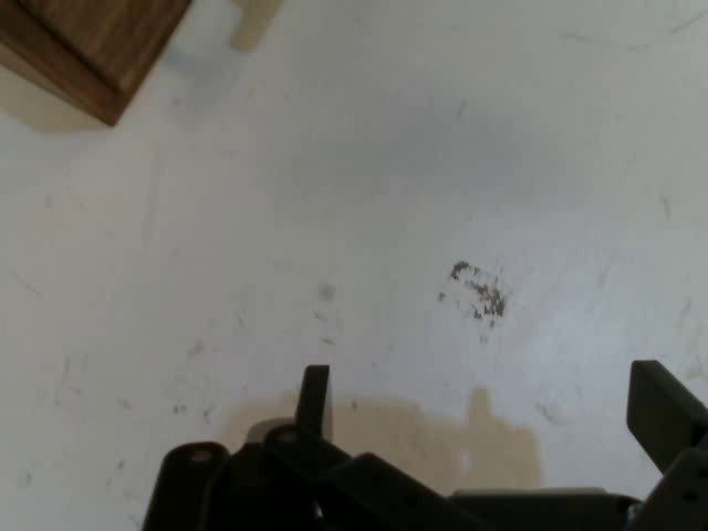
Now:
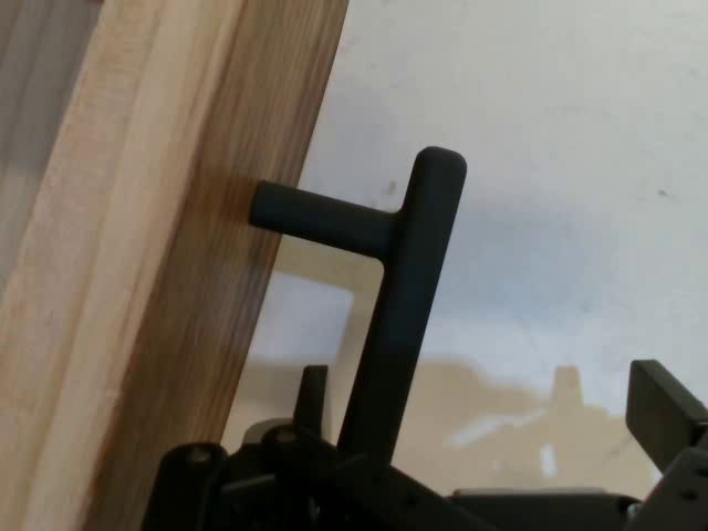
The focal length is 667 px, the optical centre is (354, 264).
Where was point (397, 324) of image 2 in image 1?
out of view
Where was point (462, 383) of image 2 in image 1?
out of view
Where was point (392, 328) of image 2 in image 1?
out of view
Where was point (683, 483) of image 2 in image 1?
on the gripper
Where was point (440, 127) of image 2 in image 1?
out of view
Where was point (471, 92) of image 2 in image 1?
out of view
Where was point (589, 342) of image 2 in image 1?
out of view
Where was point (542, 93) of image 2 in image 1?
out of view
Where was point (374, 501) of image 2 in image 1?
on the gripper
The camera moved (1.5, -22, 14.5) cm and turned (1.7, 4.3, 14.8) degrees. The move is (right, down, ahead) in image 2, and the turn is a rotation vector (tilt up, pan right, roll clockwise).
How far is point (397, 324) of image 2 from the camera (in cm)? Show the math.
In image 1: out of view, so can't triangulate
Estimated depth ≈ 16.4 cm
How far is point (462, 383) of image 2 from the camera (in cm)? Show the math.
In image 1: out of view, so can't triangulate
Estimated depth ≈ 24.3 cm
